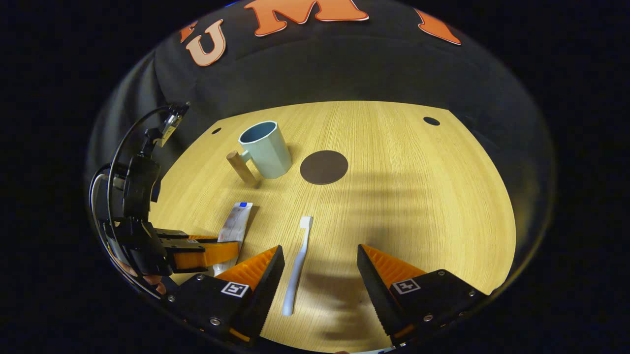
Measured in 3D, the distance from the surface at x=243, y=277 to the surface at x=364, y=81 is 59.4 cm.
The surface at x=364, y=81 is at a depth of 40.5 cm.
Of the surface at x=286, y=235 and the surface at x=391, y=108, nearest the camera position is the surface at x=286, y=235.
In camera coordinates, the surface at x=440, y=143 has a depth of 26.7 cm.
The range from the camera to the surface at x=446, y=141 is 27.0 cm.
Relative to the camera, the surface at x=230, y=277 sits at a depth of 7.9 cm.
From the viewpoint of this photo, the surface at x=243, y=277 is 8.3 cm away.
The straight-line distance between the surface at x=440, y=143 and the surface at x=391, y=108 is 22.1 cm.
